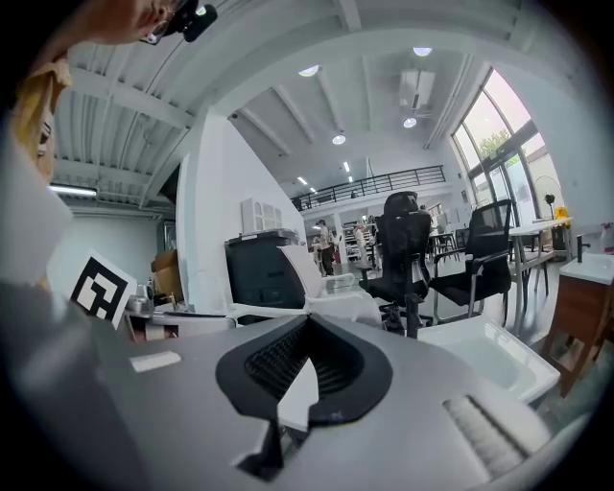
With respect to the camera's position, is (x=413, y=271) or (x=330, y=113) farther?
(x=330, y=113)

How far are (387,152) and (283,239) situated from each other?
6.298 meters

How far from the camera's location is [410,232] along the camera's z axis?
2.928ft

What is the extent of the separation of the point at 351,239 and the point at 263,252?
512.8cm

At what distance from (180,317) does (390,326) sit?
54.0cm

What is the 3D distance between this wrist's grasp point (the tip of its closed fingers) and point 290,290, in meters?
0.990

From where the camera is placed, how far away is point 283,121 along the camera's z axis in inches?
173.52

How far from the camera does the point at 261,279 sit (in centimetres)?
105.0

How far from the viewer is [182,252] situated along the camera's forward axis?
147.1 cm

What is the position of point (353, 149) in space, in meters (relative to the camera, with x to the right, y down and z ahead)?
(1.869, -3.905, 5.148)

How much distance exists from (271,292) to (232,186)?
212.6 centimetres

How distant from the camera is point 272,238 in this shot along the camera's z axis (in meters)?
1.047

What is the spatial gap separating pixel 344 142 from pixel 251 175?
4360 millimetres

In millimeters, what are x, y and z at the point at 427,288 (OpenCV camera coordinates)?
(904, 332, 886)

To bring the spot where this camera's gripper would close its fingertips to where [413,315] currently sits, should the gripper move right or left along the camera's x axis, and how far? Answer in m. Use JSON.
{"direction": "right", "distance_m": 0.341}

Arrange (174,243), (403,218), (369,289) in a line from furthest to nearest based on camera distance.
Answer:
1. (174,243)
2. (369,289)
3. (403,218)

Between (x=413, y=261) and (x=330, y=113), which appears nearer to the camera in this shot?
(x=413, y=261)

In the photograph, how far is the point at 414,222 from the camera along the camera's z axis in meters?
0.882

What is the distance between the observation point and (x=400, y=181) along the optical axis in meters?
4.776

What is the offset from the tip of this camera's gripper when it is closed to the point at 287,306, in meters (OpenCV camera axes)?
(-0.146, 0.411, 0.918)

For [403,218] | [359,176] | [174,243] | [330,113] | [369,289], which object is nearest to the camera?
[403,218]

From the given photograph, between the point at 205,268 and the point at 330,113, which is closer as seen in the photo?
the point at 205,268

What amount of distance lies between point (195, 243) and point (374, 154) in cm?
664.1

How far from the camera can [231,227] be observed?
7.152ft

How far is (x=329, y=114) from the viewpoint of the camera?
13.722 ft

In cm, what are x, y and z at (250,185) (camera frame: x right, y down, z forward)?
(-117.0, -121.2, 274.0)

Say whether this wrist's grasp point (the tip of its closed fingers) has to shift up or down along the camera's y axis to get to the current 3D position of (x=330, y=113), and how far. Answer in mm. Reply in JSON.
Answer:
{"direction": "up", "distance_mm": 4791}
